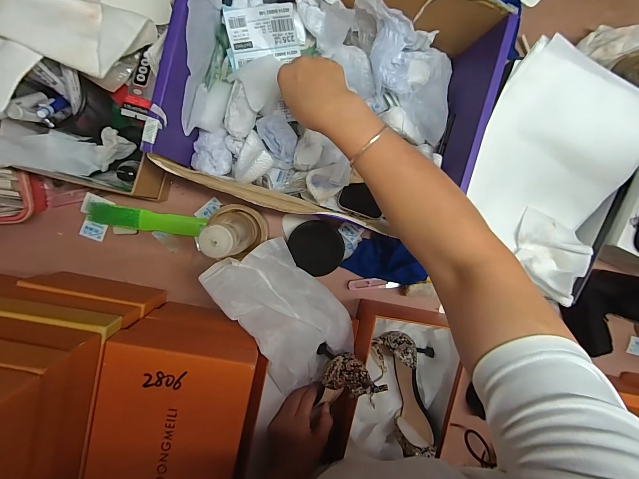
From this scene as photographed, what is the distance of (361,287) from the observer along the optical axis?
1.816 feet

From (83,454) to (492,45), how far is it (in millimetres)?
714

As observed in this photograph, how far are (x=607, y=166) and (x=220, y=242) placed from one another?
1.932 ft

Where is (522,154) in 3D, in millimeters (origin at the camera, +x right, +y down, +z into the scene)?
(329, -137, 501)

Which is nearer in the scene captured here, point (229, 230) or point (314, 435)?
point (229, 230)

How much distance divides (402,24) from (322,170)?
0.22 m

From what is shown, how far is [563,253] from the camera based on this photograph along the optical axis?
0.50 metres

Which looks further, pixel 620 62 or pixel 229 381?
pixel 620 62

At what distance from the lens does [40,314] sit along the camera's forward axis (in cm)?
36.1

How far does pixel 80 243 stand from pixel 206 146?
0.910 ft

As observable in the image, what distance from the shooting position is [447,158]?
1.435ft

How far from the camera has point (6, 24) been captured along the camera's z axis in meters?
0.33

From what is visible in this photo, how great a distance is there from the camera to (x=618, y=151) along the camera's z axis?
18.61 inches

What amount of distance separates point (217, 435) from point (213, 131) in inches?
16.22

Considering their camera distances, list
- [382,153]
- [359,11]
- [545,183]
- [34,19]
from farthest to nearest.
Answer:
1. [545,183]
2. [359,11]
3. [34,19]
4. [382,153]

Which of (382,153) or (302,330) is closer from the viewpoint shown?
(382,153)

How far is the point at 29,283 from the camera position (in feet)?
1.43

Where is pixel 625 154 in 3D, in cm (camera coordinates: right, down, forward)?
(46.7, -12.9, 47.1)

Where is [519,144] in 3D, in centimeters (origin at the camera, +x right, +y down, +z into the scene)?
(32.2, -15.2, 49.6)

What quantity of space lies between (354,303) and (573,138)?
440mm

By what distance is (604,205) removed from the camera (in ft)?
1.63

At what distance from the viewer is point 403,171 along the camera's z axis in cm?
30.0

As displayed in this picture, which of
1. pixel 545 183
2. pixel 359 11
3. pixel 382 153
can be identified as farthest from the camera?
pixel 545 183
